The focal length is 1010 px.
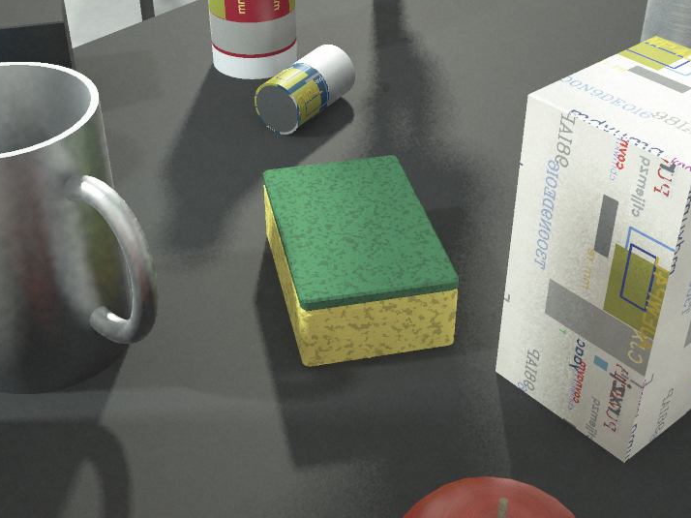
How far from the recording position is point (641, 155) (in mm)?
329

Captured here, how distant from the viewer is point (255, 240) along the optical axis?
51.5cm

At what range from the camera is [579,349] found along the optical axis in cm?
39.0

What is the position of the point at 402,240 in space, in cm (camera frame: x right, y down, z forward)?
(2.5, -0.8, 45.0)

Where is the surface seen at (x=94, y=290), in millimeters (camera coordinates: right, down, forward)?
(-103, 13, 415)

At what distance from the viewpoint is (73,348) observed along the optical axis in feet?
1.380

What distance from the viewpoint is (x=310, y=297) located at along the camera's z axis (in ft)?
1.371

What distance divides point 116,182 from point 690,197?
33.6cm

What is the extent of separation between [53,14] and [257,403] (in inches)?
11.54

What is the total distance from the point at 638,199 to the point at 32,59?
15.26 inches

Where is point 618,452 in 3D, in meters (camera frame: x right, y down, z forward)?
(0.107, 0.076, 0.396)

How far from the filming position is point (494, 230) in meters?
0.522

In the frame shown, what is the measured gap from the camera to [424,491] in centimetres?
38.6

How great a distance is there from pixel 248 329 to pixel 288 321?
0.019 m

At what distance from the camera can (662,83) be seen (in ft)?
1.188

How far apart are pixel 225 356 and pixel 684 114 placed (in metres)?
0.217

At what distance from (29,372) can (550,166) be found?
0.227m

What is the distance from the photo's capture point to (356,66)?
673 mm
